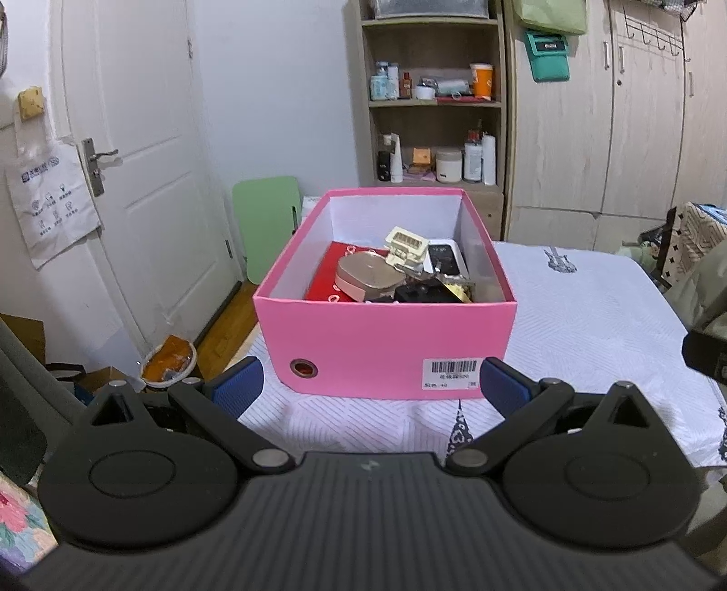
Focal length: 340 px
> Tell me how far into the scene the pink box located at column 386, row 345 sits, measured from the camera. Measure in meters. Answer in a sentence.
From where the picture was taken, the pink box located at column 386, row 345 is about 0.262 metres away.
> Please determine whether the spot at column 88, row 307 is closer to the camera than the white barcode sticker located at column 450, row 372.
Nope.
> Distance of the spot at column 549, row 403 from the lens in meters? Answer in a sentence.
Relative to the camera, the spot at column 549, row 403 sits at a depth of 0.076 metres.
